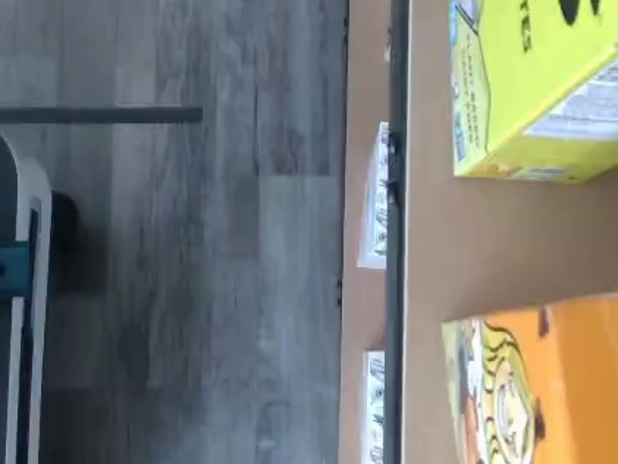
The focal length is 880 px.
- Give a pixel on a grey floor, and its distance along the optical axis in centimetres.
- [140, 244], 105 cm
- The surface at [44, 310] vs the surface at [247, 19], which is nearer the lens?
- The surface at [44, 310]
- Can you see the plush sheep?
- No
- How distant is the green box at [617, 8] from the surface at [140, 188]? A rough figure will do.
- Approx. 92 cm
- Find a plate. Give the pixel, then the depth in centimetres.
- No plate in view, so I can't say.
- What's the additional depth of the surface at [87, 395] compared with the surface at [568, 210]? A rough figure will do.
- Approx. 71 cm
